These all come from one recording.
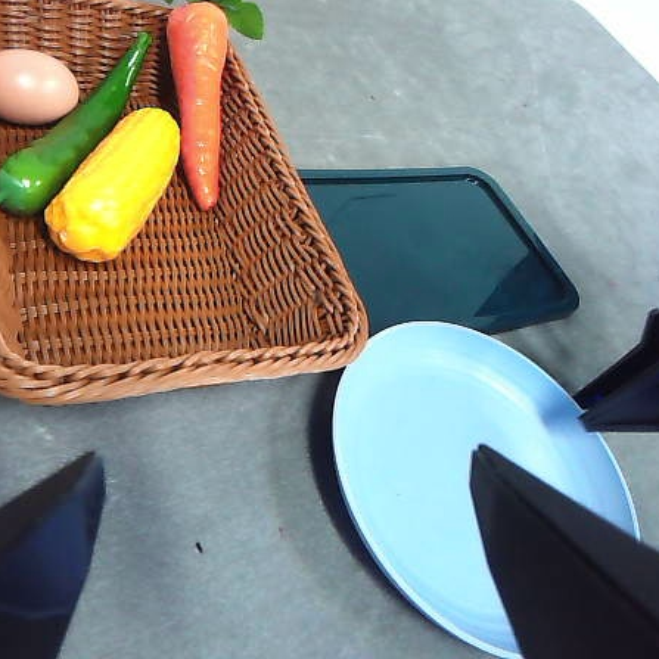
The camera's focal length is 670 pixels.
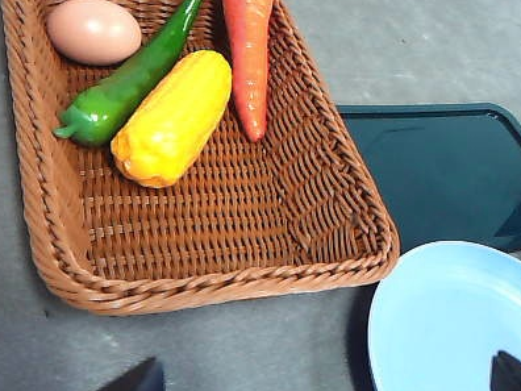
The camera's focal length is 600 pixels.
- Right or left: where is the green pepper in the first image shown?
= left
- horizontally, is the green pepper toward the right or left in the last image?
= left
